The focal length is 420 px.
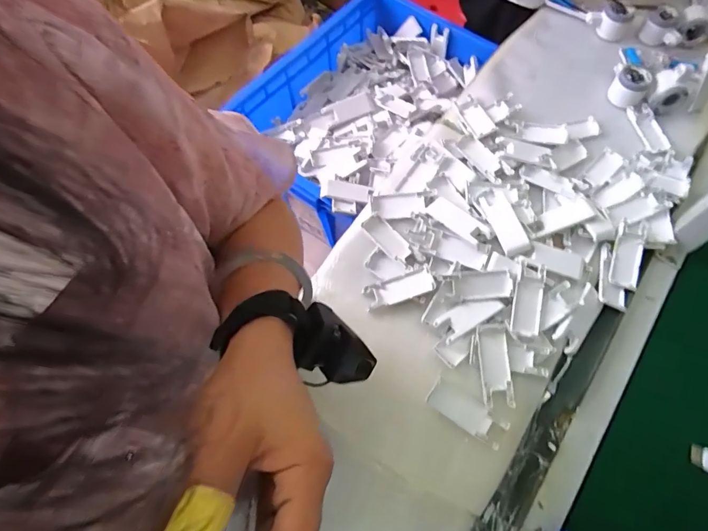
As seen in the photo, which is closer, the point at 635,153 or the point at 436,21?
the point at 635,153

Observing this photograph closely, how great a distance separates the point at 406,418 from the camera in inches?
20.87

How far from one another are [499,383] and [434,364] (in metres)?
0.088

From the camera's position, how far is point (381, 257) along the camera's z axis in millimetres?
619

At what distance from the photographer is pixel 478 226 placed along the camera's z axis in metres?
0.593

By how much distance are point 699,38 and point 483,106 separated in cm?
47.6

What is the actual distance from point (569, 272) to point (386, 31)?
713 mm

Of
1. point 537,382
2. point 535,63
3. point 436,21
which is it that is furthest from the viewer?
point 436,21

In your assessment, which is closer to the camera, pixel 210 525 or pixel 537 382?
pixel 210 525

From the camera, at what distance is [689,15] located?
2.442 ft

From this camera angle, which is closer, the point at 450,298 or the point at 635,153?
the point at 450,298

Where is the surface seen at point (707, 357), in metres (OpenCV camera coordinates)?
(0.603, 0.158, 0.655)

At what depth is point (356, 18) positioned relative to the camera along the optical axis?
0.954 metres

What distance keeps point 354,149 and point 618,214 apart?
1.514 feet

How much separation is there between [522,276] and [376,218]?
23.2cm

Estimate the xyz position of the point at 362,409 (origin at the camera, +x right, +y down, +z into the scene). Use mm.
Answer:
(13, 183, 538)

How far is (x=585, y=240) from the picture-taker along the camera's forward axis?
0.611m

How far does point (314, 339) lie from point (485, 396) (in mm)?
344

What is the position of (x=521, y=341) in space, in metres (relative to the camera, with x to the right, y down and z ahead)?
(0.230, 0.103, 0.552)

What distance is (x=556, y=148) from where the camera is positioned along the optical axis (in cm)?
68.4

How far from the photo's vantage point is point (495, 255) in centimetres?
58.6

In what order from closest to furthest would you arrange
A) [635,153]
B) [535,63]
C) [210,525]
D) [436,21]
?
[210,525]
[635,153]
[535,63]
[436,21]

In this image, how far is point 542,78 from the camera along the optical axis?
75.4 centimetres
